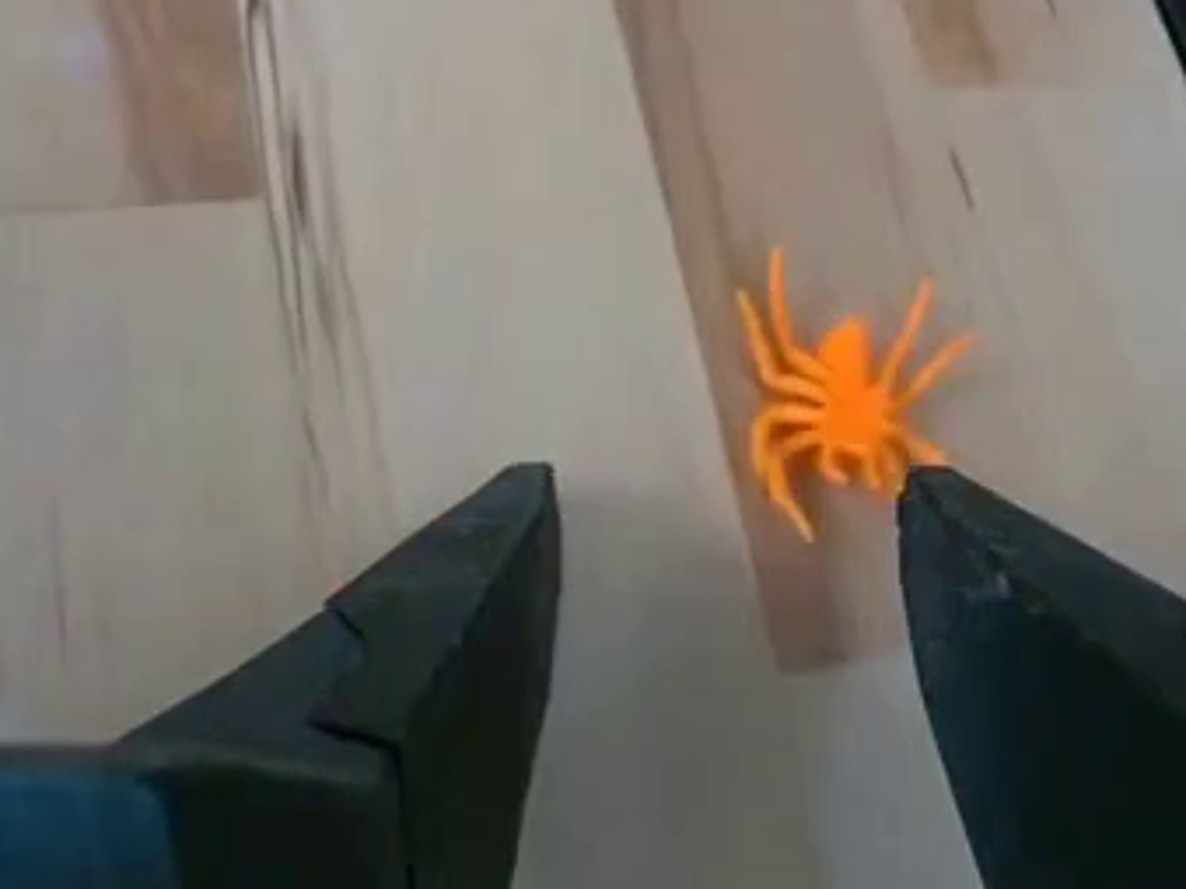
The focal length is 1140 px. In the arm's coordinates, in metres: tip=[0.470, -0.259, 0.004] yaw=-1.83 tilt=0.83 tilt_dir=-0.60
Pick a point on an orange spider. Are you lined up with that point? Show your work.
Orange spider: at (841, 404)
Where the gripper would land if lowered straight down: (703, 546)
Error right in the image ≈ 0.016 m
Error up in the image ≈ 0.018 m
Image right, in the arm's axes = (cos(yaw), sin(yaw)) = (cos(-1.83), sin(-1.83)) = (-0.256, -0.967)
Image up, in the arm's axes = (-sin(yaw), cos(yaw)) = (0.967, -0.256)
Move = error right × image right + error up × image up = 0.016 × (-0.256, -0.967) + 0.018 × (0.967, -0.256) = (0.013, -0.020) m
Target = tip + move = (0.470, -0.259) + (0.013, -0.020) = (0.483, -0.279) m
Length of the move = √(0.013² + (-0.020)²) = 0.024 m
Lined up (within 0.02 m)? 0.024 ≥ 0.02, so no
